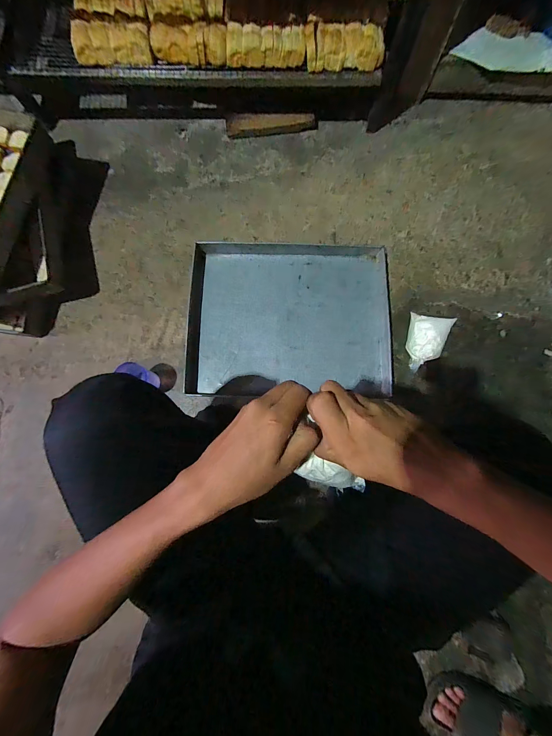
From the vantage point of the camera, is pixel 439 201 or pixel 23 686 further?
pixel 439 201

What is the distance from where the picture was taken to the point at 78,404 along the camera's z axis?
33.1cm

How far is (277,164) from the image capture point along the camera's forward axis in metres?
0.869

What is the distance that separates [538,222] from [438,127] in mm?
421

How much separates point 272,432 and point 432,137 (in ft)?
3.683

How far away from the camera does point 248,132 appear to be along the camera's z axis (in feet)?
2.886

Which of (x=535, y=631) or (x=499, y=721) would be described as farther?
(x=535, y=631)

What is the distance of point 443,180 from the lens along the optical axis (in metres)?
0.869

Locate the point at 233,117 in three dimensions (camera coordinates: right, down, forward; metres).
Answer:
(-0.129, -0.764, 0.876)

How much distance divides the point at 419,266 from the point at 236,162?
0.627m

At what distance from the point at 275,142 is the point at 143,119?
1.312 feet

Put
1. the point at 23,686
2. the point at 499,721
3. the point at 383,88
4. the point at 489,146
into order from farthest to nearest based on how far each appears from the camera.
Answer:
the point at 489,146 → the point at 383,88 → the point at 499,721 → the point at 23,686

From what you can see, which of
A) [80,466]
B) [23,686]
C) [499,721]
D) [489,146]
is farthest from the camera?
[489,146]

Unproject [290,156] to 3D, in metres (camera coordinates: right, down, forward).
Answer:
(0.044, -0.644, 0.874)

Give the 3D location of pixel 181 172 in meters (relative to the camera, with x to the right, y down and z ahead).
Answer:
(-0.280, -0.584, 0.856)

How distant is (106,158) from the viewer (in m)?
0.882

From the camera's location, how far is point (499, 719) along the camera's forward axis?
601 millimetres

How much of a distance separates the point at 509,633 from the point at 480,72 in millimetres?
1494

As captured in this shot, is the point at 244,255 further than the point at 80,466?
Yes

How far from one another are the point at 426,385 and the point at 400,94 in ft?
2.773

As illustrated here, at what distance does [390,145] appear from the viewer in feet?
2.884

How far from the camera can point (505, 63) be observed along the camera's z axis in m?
0.823

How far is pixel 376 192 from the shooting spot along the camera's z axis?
0.855 metres
